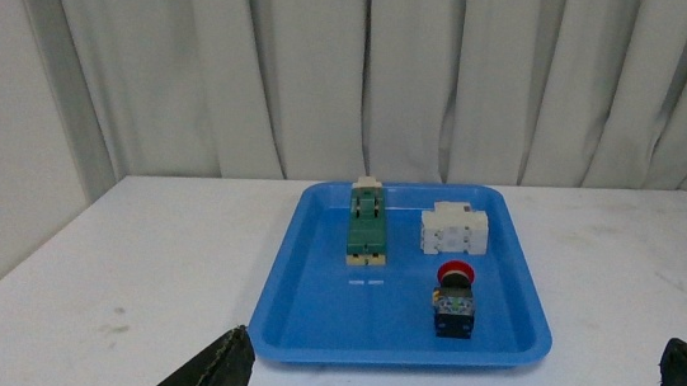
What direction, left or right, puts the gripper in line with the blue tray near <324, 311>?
Left

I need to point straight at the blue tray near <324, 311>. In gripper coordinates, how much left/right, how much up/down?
8.6 centimetres to the left and 25.6 centimetres down

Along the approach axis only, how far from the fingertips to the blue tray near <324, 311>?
31.9 centimetres

